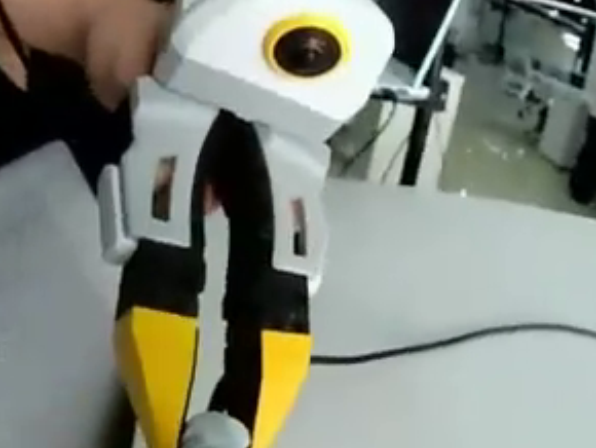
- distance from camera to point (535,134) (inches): 164
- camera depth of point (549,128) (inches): 145
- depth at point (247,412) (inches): 5
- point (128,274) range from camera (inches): 5
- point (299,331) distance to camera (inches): 6
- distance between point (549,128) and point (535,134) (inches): 20
